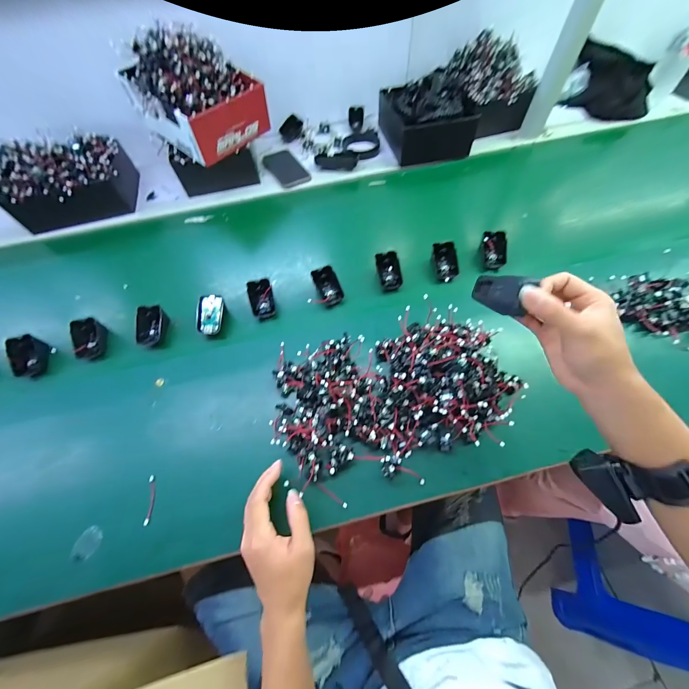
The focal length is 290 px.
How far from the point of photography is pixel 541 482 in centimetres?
63.6

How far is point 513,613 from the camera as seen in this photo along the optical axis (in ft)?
1.367

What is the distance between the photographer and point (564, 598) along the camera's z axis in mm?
828

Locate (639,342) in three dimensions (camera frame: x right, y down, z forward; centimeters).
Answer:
(48.4, -0.4, 47.7)

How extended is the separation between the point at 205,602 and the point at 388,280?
0.588 metres

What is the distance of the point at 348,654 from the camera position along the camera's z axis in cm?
40.1

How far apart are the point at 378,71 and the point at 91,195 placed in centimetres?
80.2

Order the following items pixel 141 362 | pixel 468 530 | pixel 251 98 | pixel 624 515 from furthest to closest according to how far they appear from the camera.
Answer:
pixel 251 98 > pixel 141 362 > pixel 468 530 > pixel 624 515

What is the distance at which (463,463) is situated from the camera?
0.404m

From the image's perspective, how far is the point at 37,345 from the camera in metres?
0.487

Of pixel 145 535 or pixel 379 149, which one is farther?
pixel 379 149

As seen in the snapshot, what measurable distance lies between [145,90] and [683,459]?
0.951 meters

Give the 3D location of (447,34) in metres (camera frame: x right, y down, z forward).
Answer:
(0.267, -0.805, 0.754)

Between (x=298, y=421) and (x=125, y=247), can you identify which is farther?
(x=125, y=247)

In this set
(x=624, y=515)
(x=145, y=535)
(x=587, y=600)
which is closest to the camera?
(x=624, y=515)

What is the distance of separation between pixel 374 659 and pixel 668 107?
57.95 inches

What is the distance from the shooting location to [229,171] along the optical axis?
67.0cm

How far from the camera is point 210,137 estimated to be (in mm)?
579

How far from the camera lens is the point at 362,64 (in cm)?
80.4

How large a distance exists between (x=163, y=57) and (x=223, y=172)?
0.642ft

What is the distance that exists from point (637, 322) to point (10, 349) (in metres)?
1.032

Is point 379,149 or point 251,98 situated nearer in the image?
point 251,98

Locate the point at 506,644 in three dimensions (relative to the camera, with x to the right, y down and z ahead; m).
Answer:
(0.218, 0.404, 0.391)
